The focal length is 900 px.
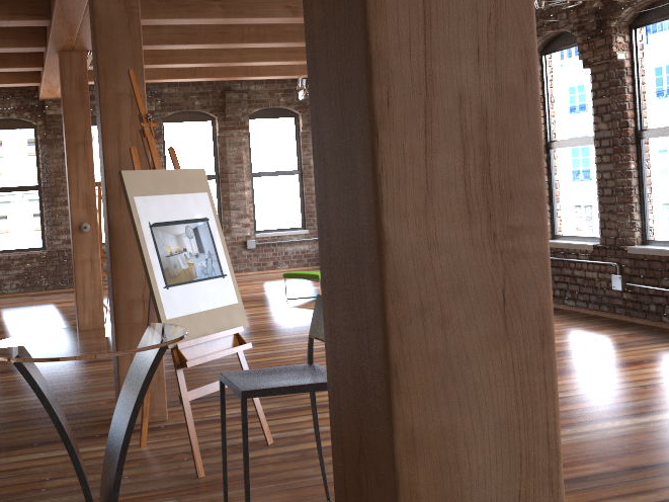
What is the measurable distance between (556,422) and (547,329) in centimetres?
15

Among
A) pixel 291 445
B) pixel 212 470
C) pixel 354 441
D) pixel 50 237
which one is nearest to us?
pixel 354 441

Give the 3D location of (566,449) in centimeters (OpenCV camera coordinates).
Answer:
(117, 100, 469)

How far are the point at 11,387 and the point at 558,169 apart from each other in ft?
19.3

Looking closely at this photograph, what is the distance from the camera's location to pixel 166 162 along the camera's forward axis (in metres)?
14.9

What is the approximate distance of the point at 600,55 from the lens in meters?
8.46

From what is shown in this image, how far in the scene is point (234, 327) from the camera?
501cm

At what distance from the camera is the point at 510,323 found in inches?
56.1

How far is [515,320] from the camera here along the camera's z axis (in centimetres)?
143

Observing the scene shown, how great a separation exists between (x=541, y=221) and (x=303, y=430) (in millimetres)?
4041

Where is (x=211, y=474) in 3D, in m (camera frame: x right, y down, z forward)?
(-0.63, 1.13, 4.56)

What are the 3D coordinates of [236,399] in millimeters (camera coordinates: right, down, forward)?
(-675, 1013, 6170)

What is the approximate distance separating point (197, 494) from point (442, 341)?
316 cm

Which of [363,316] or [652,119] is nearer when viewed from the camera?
[363,316]

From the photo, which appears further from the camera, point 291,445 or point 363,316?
point 291,445

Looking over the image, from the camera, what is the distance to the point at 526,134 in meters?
1.42

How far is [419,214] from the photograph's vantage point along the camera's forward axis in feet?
4.48

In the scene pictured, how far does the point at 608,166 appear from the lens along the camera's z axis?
8534 mm

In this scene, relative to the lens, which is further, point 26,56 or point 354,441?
point 26,56

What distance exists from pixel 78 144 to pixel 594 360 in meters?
5.83

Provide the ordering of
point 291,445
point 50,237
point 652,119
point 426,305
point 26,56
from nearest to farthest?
point 426,305
point 291,445
point 652,119
point 26,56
point 50,237

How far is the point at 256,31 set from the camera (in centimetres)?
1023

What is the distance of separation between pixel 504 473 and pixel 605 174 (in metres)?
7.58
